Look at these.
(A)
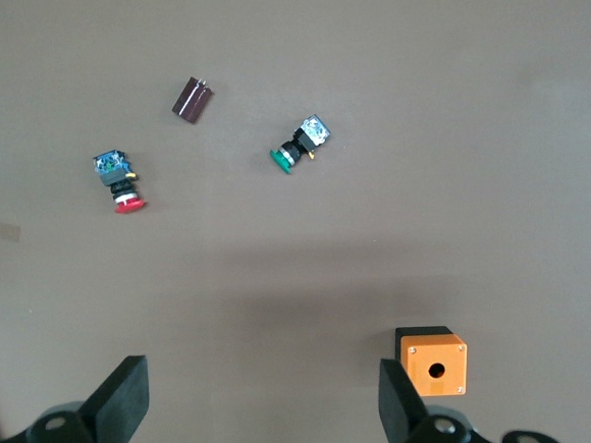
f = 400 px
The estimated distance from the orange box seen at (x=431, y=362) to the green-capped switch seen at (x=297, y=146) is 32.9 centimetres.
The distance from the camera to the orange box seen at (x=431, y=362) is 51.0 centimetres.
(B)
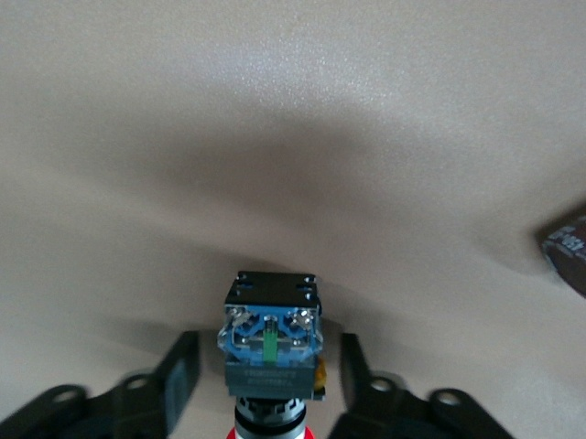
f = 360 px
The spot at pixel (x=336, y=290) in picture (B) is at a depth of 14.7 centimetres.
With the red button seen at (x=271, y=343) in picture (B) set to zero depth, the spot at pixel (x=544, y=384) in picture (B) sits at 3.5 centimetres.
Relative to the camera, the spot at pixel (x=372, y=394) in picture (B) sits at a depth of 10.9 centimetres.
